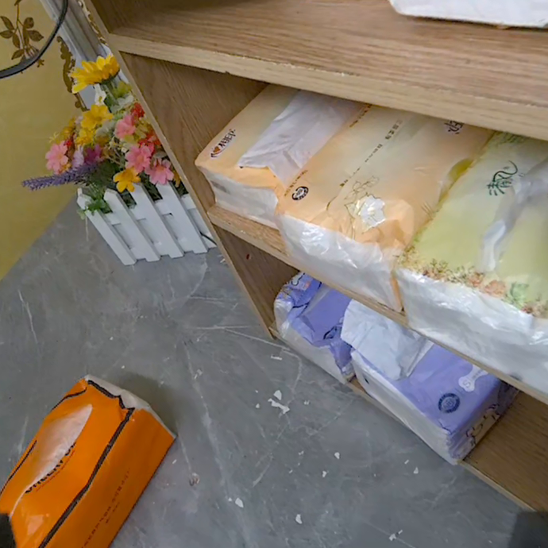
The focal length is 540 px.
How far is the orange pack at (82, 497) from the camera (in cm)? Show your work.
Physical span ~ 10.0 cm
Opposite edges: (20, 460), (123, 523)
Apparent span = sqrt((123 - 20)**2 + (523 - 460)**2) = 121 px
Depth = focal length * physical span / apparent span = 540 * 10.0 / 121 = 44.6 cm
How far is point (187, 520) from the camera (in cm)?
45.1
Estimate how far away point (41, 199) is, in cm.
90.3
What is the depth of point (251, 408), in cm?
50.2
